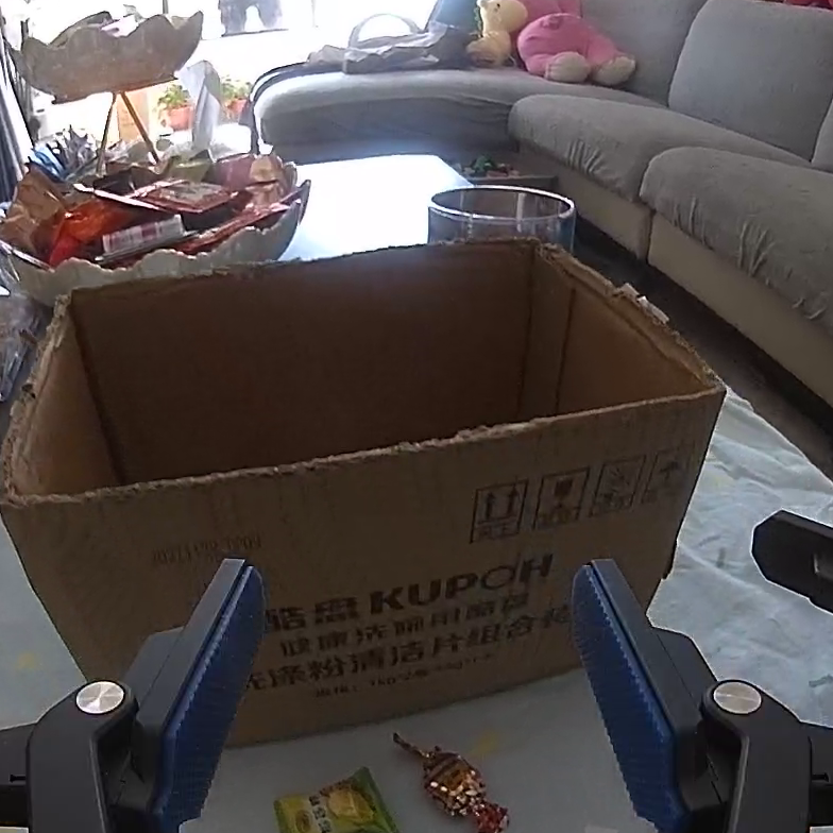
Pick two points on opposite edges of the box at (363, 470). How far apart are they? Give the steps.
Actual size ≈ 20.2 cm
Edge pixels: (335, 259), (396, 717)
Apparent size = sqrt((396 - 335)^2 + (717 - 259)^2) = 462 px
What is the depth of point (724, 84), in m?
1.635
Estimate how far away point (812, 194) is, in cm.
93.9
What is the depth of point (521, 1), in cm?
225.2
